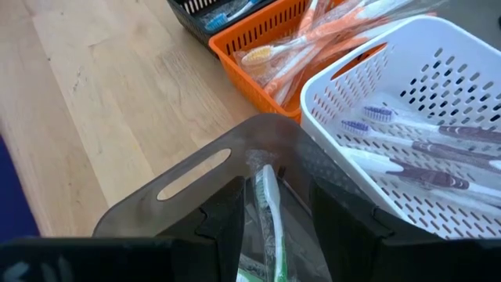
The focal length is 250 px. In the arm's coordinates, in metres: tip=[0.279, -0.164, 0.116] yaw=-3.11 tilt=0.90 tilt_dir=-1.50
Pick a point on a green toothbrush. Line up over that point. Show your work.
Green toothbrush: at (268, 205)
Where the gripper would land: (270, 231)
Offset right in the image ≈ -0.001 m
Offset up in the image ≈ 0.018 m
Image right, in the arm's axes = (cos(yaw), sin(yaw)) = (cos(-3.11), sin(-3.11)) = (-1.000, -0.032)
Image up, in the arm's axes = (-sin(yaw), cos(yaw)) = (0.032, -1.000)
Move = offset right × image right + offset up × image up = -0.001 × (-1.000, -0.032) + 0.018 × (0.032, -1.000) = (0.002, -0.018) m
Goal = tip + move = (0.279, -0.164) + (0.002, -0.018) = (0.281, -0.182) m
Distance to move = √(0.002² + (-0.018)²) = 0.018 m
Lined up before the move (within 0.02 m)? 0.018 < 0.02, so yes
